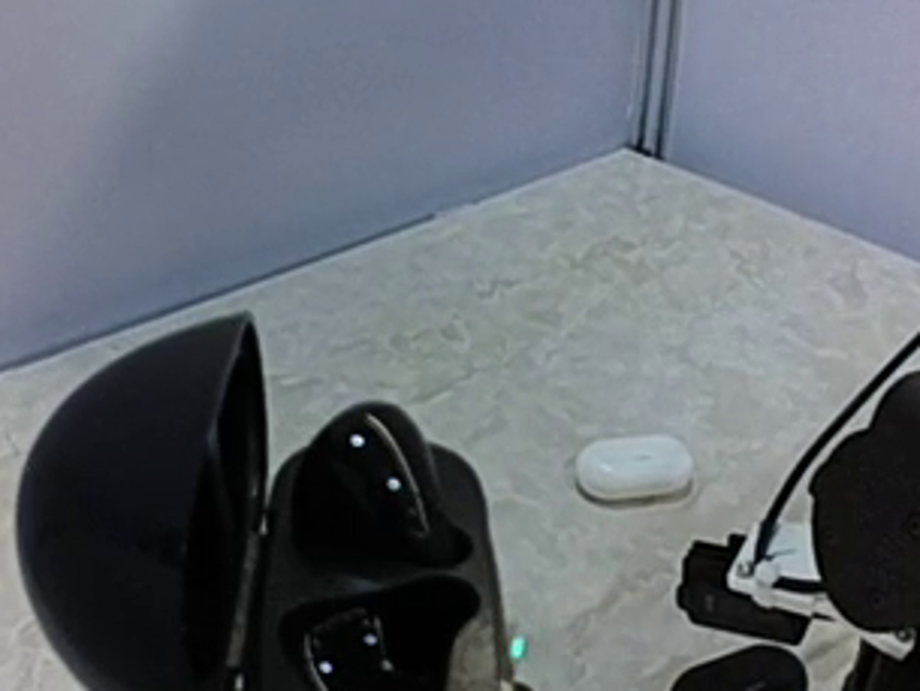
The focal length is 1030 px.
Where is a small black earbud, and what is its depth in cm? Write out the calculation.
Location: (366, 496)
Opposite edges: (296, 479), (438, 487)
Span in pixels = √((438 − 296)² + (487 − 479)²) = 142 px
Actual span ≈ 1.2 cm
Distance from the camera = focal length × actual span / span in pixels = 1030 × 1.2 / 142 = 8.7 cm
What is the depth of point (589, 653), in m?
0.438
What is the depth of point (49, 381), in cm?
63.5
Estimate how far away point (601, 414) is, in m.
0.611
